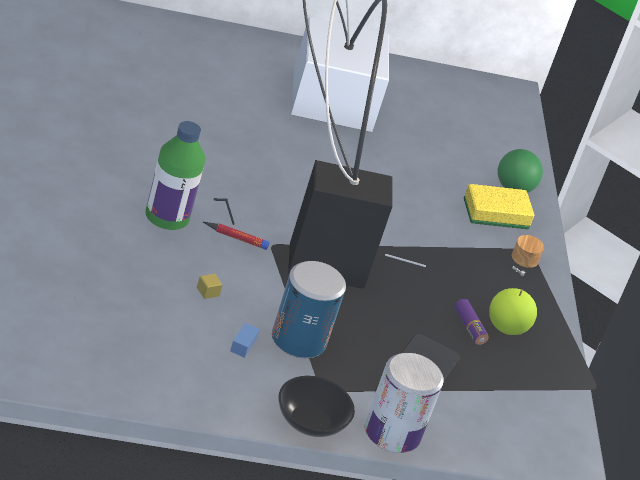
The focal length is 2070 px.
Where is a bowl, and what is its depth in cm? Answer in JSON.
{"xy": [315, 406], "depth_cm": 260.6}
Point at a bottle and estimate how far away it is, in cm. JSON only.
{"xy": [176, 179], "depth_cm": 275.5}
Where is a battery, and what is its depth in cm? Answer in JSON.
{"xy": [471, 322], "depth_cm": 278.5}
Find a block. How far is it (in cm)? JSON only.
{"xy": [244, 340], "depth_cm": 264.6}
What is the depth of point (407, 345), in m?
2.733
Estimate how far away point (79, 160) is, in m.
2.877
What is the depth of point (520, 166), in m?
3.024
